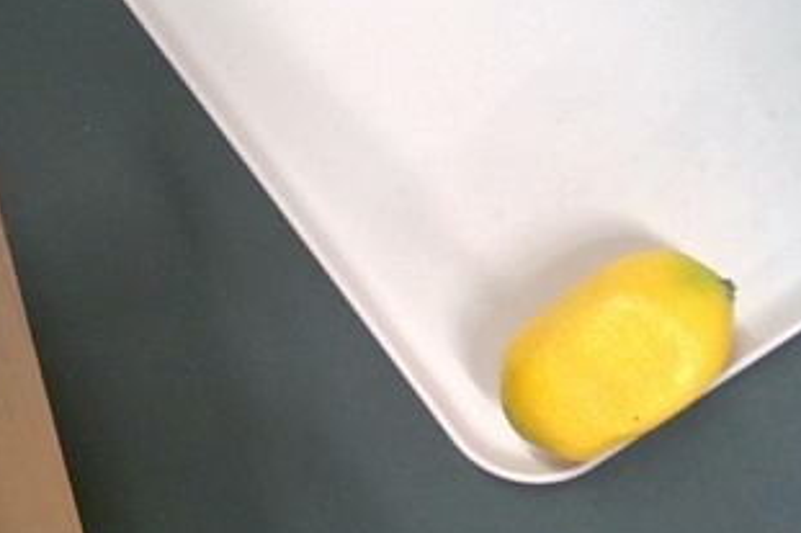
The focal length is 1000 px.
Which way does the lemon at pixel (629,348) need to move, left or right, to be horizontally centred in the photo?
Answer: Left
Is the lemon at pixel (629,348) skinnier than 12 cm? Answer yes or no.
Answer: Yes
